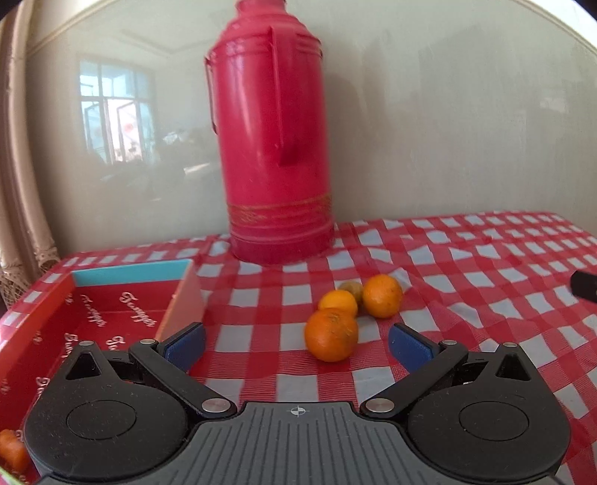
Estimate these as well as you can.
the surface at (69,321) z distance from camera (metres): 0.231
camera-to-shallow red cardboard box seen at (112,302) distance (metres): 0.268
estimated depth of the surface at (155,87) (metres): 0.383
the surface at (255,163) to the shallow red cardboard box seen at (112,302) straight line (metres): 0.234
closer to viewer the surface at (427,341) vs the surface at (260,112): surface at (427,341)
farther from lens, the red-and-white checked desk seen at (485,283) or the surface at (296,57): red-and-white checked desk seen at (485,283)
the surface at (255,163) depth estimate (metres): 0.306
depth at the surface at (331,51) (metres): 0.371
